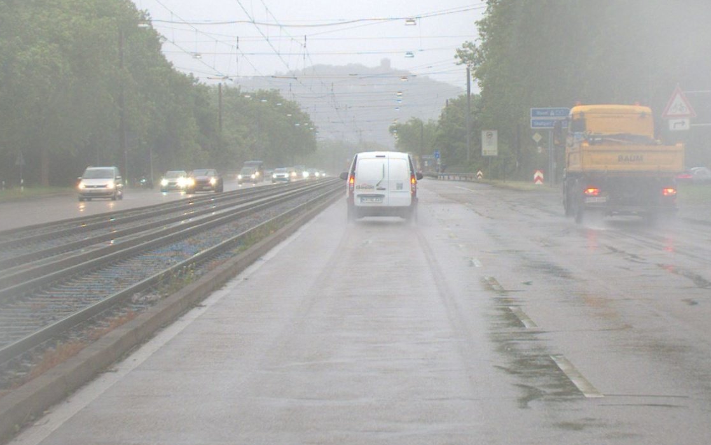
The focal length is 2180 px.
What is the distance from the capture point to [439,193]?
5285 cm

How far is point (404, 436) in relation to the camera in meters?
12.3

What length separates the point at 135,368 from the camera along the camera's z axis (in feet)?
52.9

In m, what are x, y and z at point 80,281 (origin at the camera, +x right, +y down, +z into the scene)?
(-3.79, 0.80, 30.17)

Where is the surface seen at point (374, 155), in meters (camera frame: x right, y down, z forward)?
(0.45, -1.61, 52.51)

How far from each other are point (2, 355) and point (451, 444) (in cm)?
882

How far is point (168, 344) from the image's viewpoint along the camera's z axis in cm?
1822

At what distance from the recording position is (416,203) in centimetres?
5251

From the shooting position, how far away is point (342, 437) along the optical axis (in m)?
12.3

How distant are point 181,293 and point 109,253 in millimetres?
14747

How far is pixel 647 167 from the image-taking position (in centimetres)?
5209

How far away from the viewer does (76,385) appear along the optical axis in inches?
545

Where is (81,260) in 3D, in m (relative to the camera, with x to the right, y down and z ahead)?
(-4.33, 0.59, 34.51)

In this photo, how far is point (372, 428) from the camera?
41.4 feet
